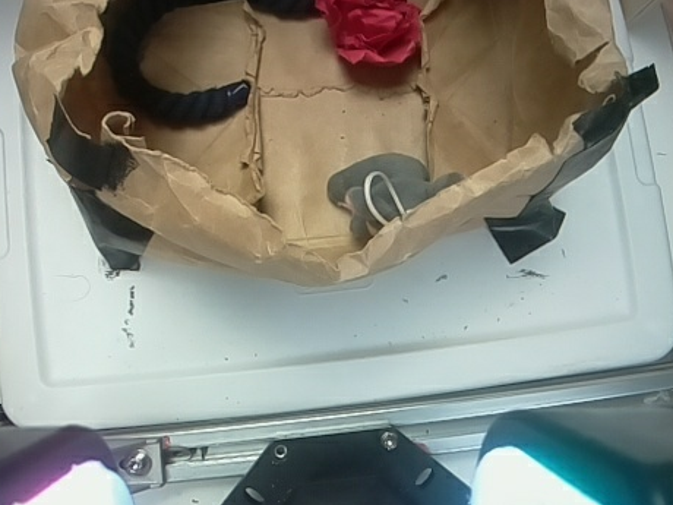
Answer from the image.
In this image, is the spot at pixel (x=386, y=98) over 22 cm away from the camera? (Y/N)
Y
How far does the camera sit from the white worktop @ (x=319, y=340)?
Its depth is about 27.5 cm.
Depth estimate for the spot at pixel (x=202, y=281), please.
It's 27.4 cm away.
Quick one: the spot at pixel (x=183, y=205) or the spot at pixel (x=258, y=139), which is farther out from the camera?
The spot at pixel (x=258, y=139) is more distant.
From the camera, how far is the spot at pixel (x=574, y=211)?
29.9 cm.
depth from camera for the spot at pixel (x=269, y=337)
Looks like 27.3 cm.
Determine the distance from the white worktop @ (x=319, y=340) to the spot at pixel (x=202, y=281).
About 7.6 cm, straight-line.
